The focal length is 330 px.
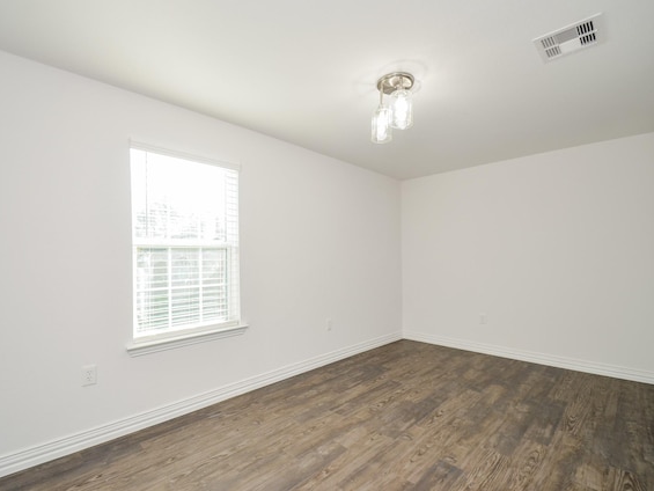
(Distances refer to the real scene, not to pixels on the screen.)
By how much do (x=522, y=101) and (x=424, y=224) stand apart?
8.21ft

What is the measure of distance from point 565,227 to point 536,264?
20.3 inches

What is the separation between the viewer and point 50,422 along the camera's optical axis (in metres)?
2.04

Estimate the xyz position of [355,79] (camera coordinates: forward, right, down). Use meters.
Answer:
(2.24, 0.20, -1.12)

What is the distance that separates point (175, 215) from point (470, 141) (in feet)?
9.72

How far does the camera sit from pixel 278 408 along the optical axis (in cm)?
276

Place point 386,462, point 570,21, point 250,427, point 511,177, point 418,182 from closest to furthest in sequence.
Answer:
point 570,21, point 386,462, point 250,427, point 511,177, point 418,182

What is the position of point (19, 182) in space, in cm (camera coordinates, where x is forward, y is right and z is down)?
(197, -186, -38)

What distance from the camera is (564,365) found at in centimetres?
377

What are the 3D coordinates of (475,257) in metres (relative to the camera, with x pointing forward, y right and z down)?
(4.47, 1.99, 0.16)

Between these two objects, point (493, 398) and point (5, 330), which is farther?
point (493, 398)

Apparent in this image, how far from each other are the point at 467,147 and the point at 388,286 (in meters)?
2.17

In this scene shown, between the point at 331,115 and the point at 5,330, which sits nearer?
the point at 5,330

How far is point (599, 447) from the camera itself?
2217mm

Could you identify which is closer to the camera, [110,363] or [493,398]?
[110,363]

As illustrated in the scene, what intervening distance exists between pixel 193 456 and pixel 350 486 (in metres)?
1.01

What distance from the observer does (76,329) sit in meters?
2.15

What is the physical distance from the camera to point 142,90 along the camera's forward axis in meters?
2.40

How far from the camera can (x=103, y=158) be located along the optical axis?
228 cm

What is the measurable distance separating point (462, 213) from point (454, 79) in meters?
2.62

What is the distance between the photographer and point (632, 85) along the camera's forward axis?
235 cm

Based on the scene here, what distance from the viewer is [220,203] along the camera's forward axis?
9.63 feet

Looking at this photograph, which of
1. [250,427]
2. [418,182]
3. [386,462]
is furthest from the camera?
[418,182]
